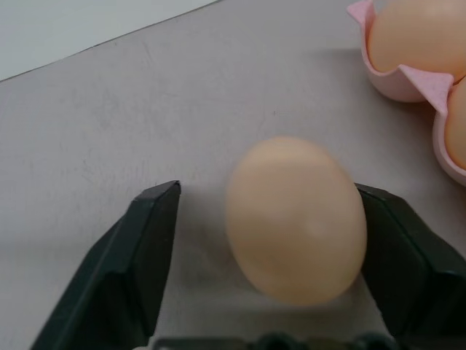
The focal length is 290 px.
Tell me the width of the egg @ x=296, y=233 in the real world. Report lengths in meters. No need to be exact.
That'd be about 0.04 m.

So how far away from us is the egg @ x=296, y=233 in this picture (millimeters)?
Maybe 72 mm.

